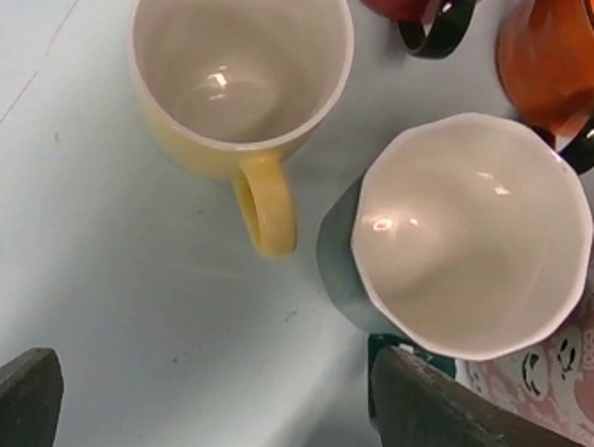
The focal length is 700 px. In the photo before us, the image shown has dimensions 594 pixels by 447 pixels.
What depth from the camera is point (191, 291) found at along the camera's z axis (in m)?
0.33

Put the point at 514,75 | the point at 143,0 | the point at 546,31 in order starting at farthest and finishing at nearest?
the point at 514,75, the point at 546,31, the point at 143,0

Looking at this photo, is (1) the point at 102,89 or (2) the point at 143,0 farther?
(1) the point at 102,89

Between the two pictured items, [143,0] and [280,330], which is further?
[280,330]

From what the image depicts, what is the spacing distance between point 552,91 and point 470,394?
249 mm

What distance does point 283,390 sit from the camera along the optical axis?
334 mm

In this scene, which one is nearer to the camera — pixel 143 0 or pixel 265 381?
pixel 143 0

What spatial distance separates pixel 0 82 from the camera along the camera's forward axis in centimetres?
33.3

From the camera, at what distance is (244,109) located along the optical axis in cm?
34.5

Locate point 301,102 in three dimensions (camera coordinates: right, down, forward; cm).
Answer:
(0.1, -5.4, 32.0)

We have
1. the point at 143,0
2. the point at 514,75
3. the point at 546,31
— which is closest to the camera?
the point at 143,0

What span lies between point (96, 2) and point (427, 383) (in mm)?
291

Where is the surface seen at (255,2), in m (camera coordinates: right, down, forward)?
(-0.018, -0.089, 0.291)

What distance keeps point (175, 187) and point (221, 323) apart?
7.0 cm

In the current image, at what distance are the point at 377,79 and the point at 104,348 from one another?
0.19m

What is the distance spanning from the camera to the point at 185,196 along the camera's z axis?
1.114 ft

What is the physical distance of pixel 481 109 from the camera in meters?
0.37

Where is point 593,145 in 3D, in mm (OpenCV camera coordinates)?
(118, -31, 296)

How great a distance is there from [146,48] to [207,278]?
0.385ft

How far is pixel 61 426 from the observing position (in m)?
0.32

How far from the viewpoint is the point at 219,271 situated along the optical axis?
33.7cm

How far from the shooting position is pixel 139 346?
326 millimetres

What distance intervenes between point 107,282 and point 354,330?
0.402 ft
